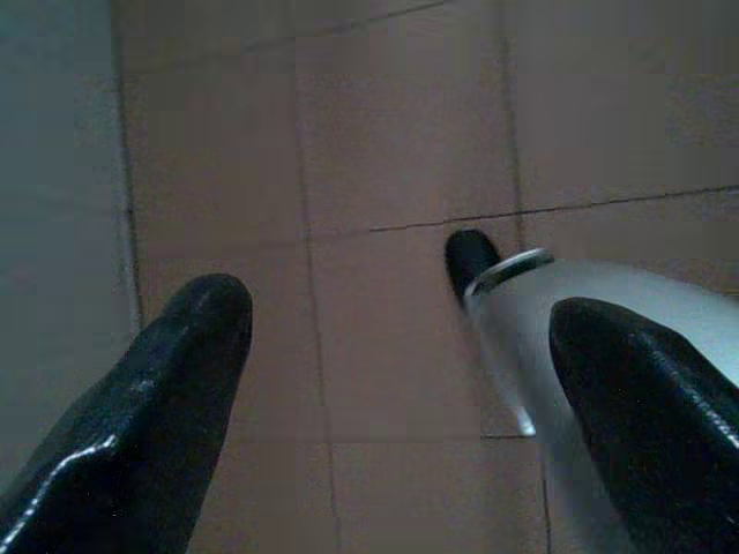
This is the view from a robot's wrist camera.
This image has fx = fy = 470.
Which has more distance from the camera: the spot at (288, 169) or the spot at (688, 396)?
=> spot at (288, 169)
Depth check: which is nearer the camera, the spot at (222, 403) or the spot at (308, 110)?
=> spot at (222, 403)
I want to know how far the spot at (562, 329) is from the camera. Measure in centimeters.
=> 9.7
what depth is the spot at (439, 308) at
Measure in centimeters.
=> 63.3
